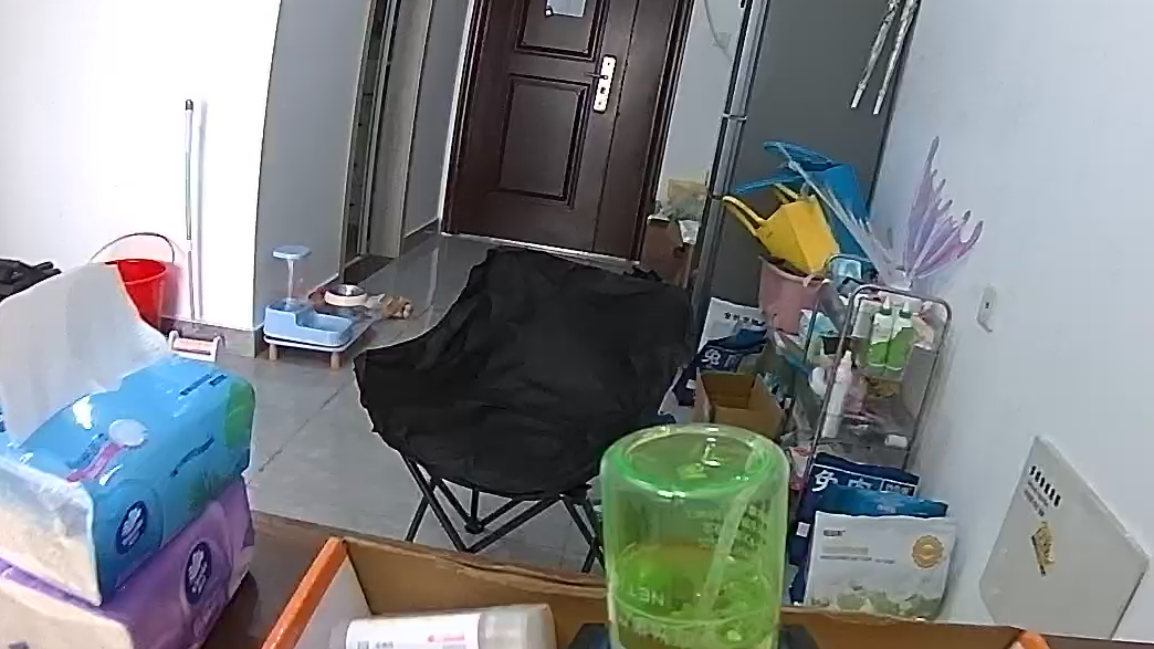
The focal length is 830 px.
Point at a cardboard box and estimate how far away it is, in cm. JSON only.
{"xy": [734, 399], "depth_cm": 226.8}
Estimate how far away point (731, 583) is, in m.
0.122
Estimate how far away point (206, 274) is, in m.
2.307
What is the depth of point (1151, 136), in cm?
111.4
